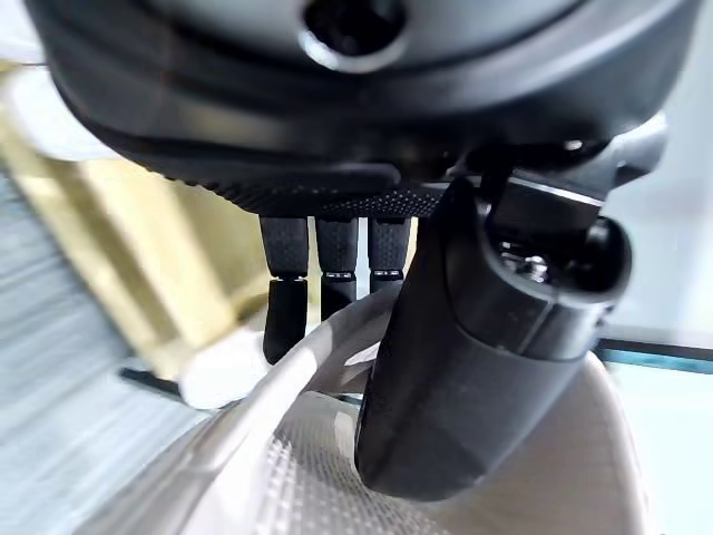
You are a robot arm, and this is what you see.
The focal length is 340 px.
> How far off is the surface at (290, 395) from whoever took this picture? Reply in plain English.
Judging by eye, the surface at (290, 395) is 2.7 in from the camera.
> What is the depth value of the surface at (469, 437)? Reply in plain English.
The z-distance from the camera to the surface at (469, 437) is 2.6 in.
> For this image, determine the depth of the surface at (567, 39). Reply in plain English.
The range from the camera to the surface at (567, 39) is 1.5 in.
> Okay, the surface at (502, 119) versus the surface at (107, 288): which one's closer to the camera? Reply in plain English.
Comparing how far the surface at (502, 119) and the surface at (107, 288) are from the camera, the nearer is the surface at (502, 119).
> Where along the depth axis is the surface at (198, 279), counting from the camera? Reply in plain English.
The surface at (198, 279) has a depth from the camera of 17.1 in.
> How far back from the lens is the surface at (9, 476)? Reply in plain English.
Along the camera's viewing axis, the surface at (9, 476) is 18.1 in out.
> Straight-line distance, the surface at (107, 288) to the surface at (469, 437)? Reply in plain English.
The actual distance between the surface at (107, 288) and the surface at (469, 437) is close to 23.8 in.
